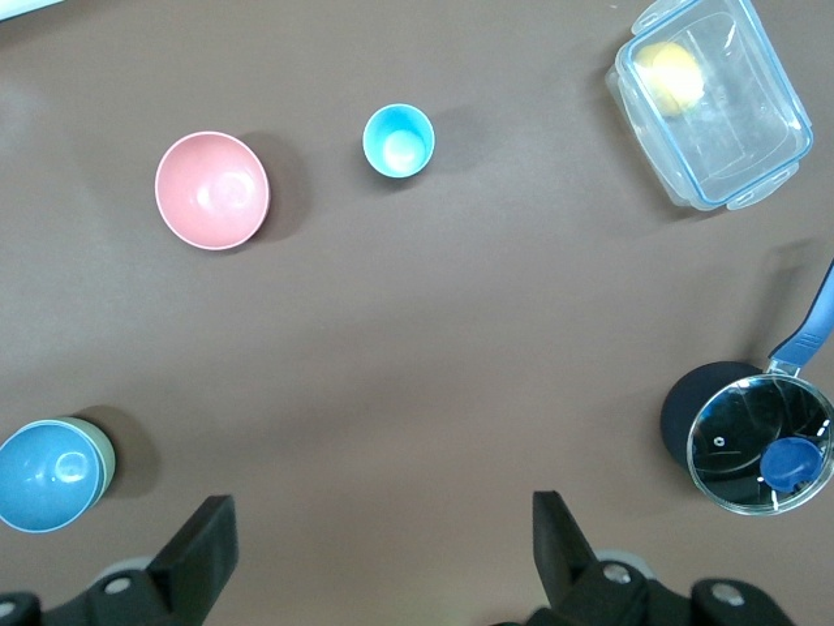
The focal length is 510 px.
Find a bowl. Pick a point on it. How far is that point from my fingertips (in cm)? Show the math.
Where the fingertips would meet: at (386, 498), depth ≈ 16.4 cm
Bowl: at (213, 185), depth ≈ 62.6 cm
Ahead = object depth - fingertip depth = 62.6 - 16.4 = 46.2 cm
Right of the fingertips ≈ -24.7 cm
Down from the fingertips ≈ -22.1 cm
Total distance = sqrt(ahead^2 + right^2 + down^2) = sqrt(46.2^2 + (-24.7)^2 + (-22.1)^2) = 56.9 cm
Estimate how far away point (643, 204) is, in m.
0.612
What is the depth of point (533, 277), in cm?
63.3
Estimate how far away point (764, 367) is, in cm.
63.7
